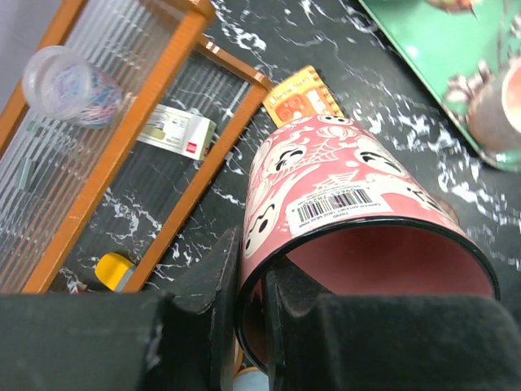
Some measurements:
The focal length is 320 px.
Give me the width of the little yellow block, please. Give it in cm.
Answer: roughly 5.2 cm
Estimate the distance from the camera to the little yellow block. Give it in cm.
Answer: roughly 45.1 cm
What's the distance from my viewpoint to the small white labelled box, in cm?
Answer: roughly 41.4 cm
